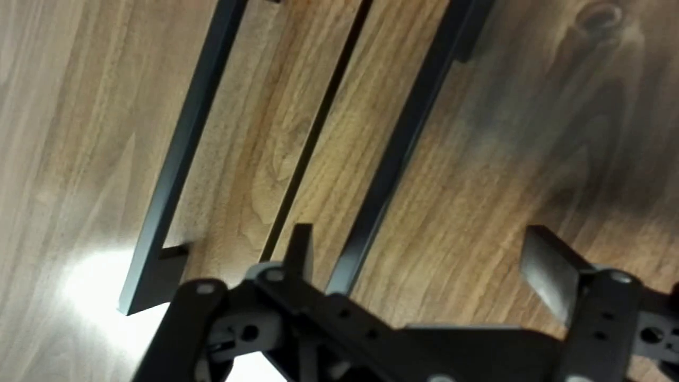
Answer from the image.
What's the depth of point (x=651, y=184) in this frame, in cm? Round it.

15cm

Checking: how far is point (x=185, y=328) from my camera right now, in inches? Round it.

4in

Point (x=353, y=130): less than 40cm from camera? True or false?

true

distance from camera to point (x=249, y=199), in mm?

218mm

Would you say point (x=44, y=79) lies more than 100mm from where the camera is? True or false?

true

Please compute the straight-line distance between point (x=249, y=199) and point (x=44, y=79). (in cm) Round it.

19cm

